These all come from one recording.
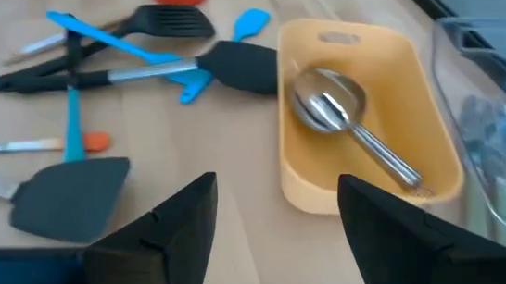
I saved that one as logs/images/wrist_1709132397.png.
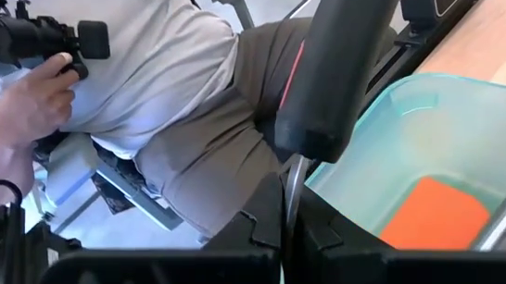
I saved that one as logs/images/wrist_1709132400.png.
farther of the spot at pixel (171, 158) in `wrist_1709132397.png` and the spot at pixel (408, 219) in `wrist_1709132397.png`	The spot at pixel (171, 158) in `wrist_1709132397.png`
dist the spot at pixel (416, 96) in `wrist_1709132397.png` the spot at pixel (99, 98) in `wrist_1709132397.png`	35.1 cm
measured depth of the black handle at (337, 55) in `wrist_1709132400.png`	6.6 cm
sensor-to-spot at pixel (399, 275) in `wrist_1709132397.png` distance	7.1 cm
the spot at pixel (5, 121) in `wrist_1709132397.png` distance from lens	33.3 cm
